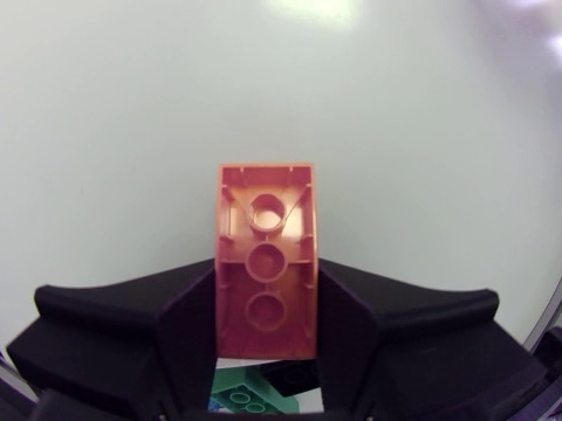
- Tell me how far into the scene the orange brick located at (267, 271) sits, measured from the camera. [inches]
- approx. 4 in
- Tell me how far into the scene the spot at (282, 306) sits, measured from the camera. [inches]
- approx. 4 in
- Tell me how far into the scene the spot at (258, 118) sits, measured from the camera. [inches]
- approx. 4 in
